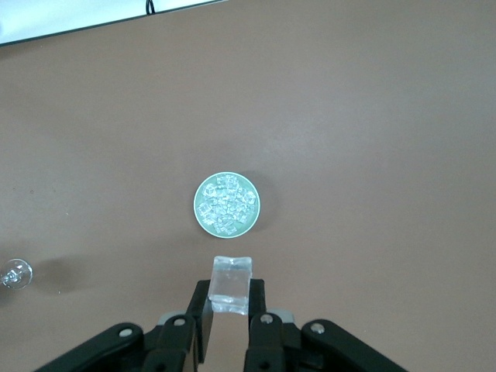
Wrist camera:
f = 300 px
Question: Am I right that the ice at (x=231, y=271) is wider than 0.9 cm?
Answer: yes

